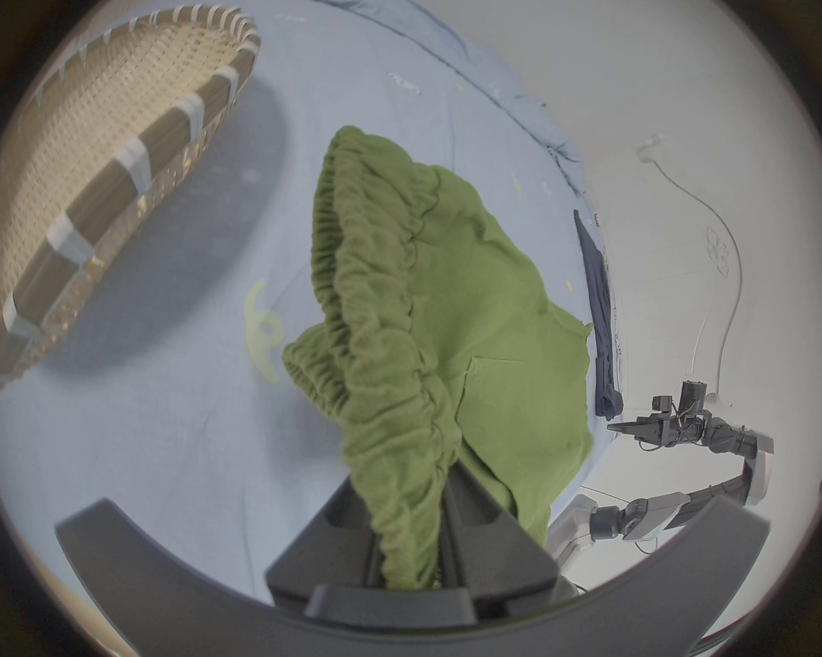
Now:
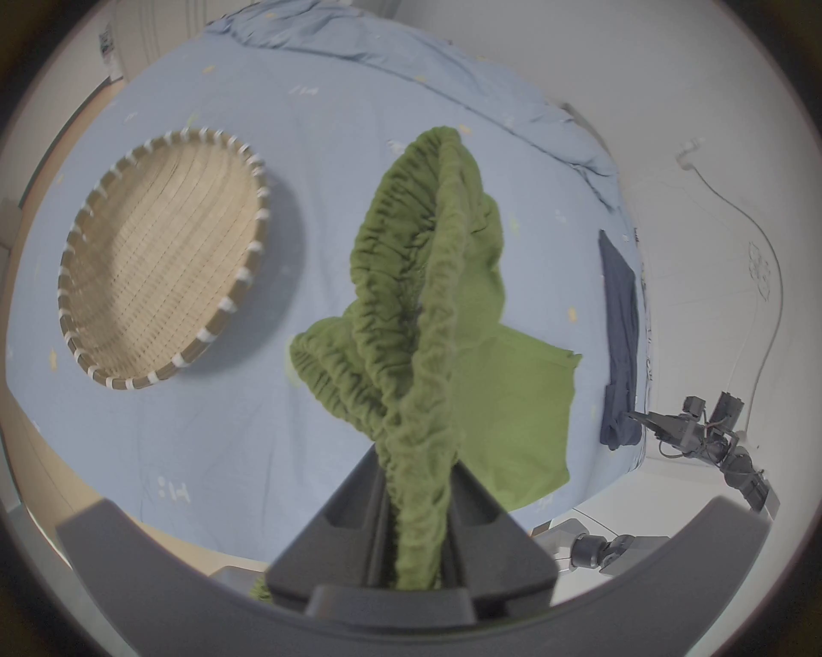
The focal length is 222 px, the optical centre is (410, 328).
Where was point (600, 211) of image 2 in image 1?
[569, 193]
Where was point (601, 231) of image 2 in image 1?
[575, 211]
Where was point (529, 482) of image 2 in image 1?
[564, 464]
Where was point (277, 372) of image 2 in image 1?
[230, 358]
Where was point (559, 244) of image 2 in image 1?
[550, 215]
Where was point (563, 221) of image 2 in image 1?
[549, 194]
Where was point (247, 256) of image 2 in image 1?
[211, 80]
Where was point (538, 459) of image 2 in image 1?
[567, 438]
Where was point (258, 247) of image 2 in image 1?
[236, 74]
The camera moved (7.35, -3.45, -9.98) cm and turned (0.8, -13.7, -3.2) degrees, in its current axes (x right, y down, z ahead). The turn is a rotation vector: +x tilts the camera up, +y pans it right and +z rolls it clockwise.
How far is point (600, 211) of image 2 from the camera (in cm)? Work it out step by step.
In image 1: (569, 193)
Lens distortion: too large to triangulate
Depth ≈ 57.2 cm
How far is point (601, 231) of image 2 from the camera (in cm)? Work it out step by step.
In image 1: (575, 211)
Lens distortion: too large to triangulate
Depth ≈ 52.7 cm
